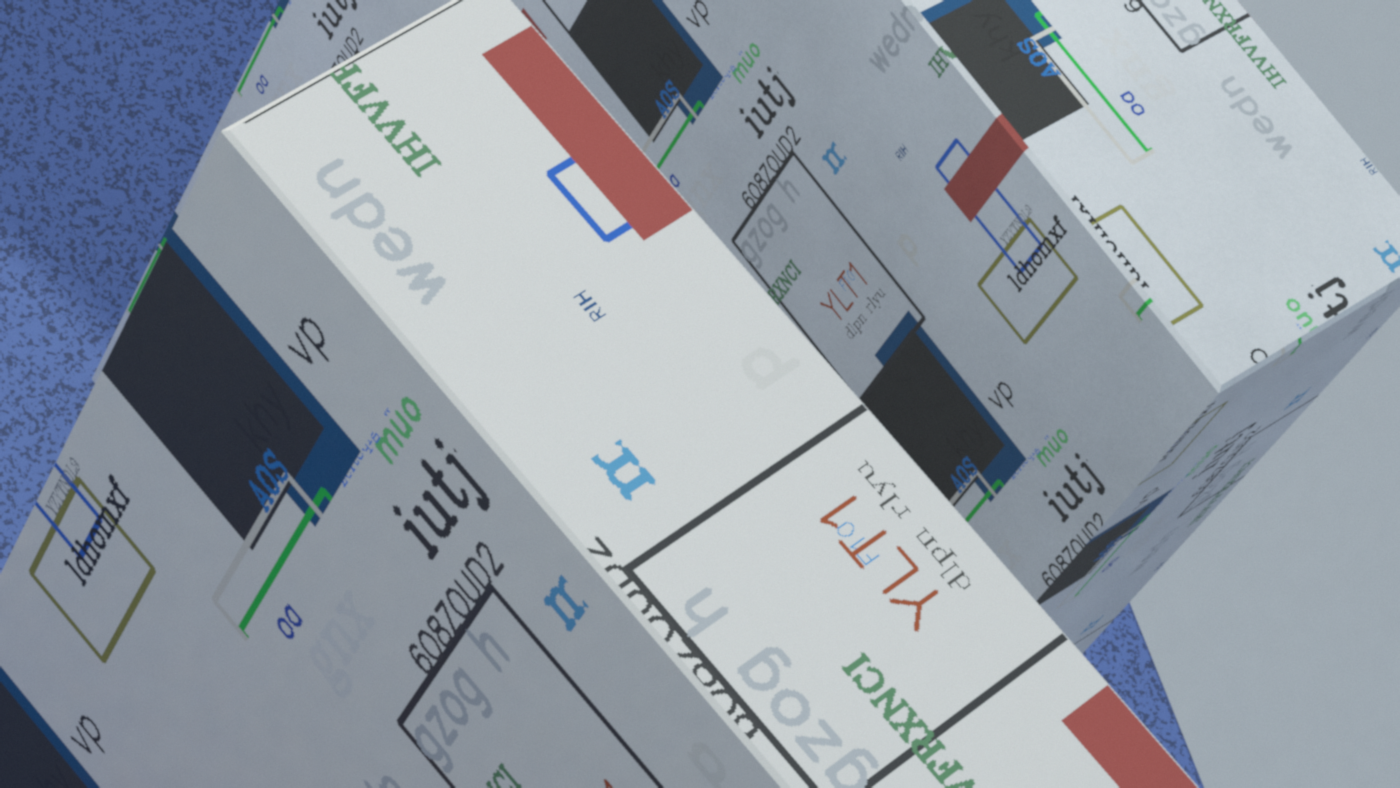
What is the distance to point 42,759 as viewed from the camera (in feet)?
2.75

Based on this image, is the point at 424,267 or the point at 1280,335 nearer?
the point at 424,267

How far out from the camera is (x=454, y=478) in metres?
0.70

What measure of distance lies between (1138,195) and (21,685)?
0.21 metres

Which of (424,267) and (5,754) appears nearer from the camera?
(424,267)

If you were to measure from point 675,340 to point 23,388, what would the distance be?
1.143 ft

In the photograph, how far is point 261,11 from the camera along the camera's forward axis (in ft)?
3.63

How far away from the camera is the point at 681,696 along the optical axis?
68.8cm

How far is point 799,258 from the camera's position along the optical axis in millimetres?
831

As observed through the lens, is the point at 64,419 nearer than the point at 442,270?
No

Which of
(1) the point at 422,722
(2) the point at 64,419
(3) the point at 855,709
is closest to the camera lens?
(3) the point at 855,709

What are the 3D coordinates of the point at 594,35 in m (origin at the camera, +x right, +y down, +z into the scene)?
(-0.019, -0.064, 0.849)

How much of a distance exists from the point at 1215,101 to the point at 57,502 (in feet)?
0.67

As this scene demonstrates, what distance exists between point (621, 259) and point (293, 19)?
0.718 ft

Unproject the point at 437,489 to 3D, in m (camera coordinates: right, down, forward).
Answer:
(-0.039, 0.014, 0.708)

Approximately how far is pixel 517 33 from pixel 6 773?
0.20 meters

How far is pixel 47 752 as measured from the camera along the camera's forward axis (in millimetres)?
835

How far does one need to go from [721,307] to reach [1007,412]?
100 mm

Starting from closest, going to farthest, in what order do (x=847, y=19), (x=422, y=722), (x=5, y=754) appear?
(x=422, y=722)
(x=847, y=19)
(x=5, y=754)

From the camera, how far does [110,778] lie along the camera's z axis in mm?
823

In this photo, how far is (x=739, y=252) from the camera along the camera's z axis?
84.4 centimetres

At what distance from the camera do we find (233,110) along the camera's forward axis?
37.37 inches

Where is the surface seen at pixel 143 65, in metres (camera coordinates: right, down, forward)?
(-0.127, -0.075, 1.086)
